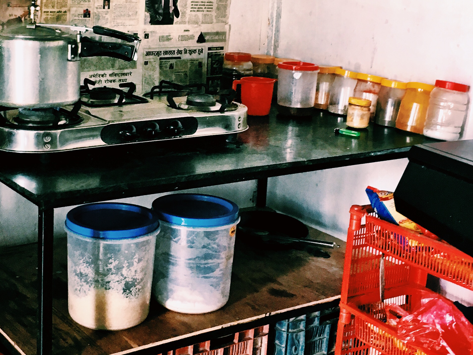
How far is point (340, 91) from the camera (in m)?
2.62
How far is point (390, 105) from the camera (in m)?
2.49
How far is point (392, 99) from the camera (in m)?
2.49
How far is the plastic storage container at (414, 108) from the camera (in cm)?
245.9
